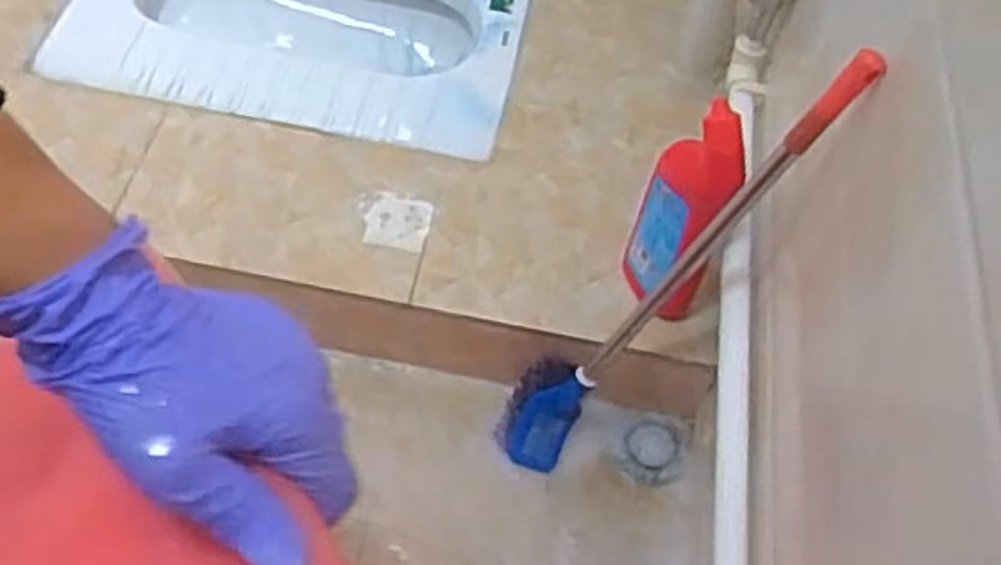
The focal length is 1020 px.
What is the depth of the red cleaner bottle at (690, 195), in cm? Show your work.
Endpoints: (725, 98), (640, 300)
Real size ≈ 19.2 cm
Apparent size = √((725 - 640)² + (300 - 98)²) = 219 px
Depth = focal length · real size / apparent size = 1020 · 19.2 / 219 = 89.4 cm
